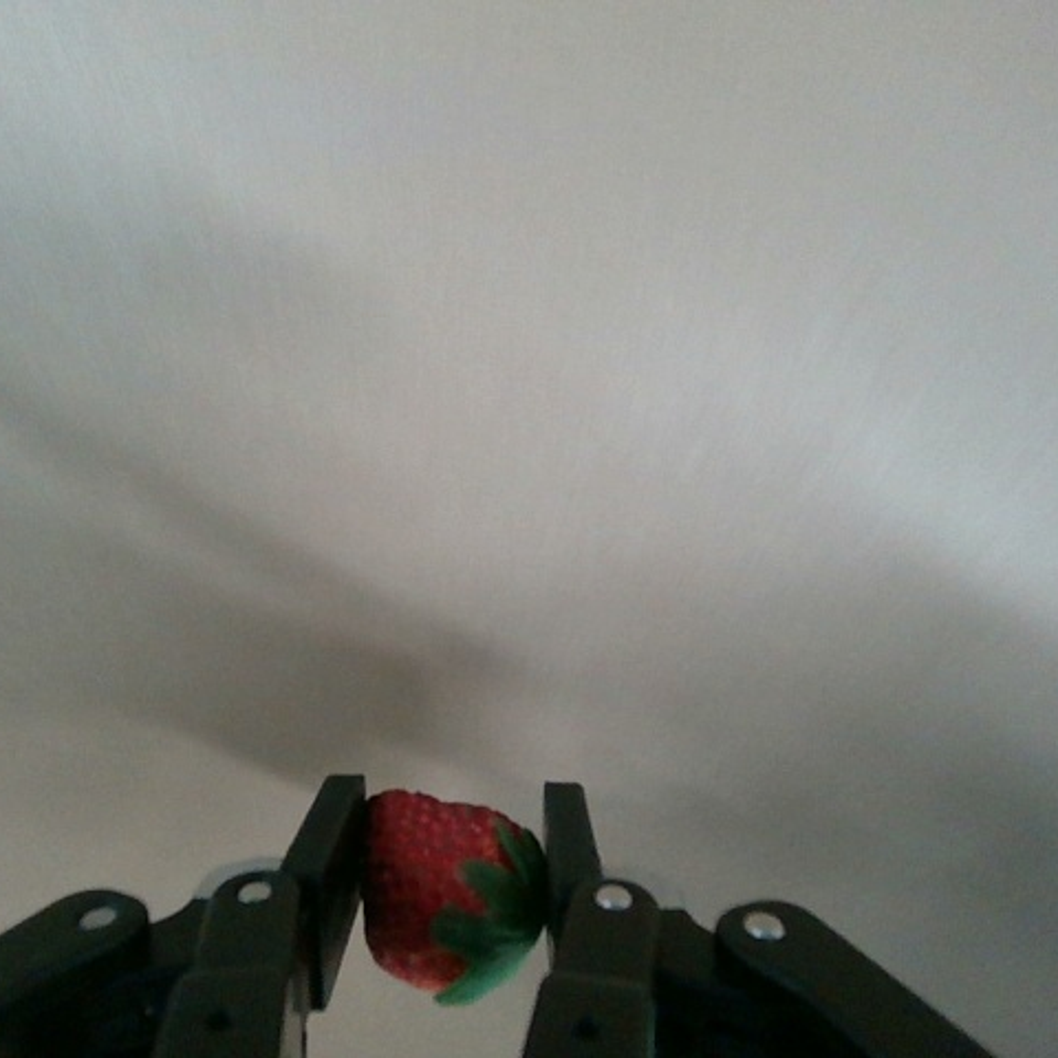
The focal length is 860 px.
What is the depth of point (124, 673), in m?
0.193
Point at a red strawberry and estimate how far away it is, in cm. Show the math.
Position in the image: (435, 887)
Endpoints: (446, 1006), (462, 804)
Apparent span = sqrt((462 - 446)^2 + (1006 - 804)^2) = 203 px
Physical span ≈ 3.1 cm
Depth = focal length * physical span / apparent span = 860 * 3.1 / 203 = 13.1 cm
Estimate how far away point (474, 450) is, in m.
0.188
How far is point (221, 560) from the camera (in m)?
0.189
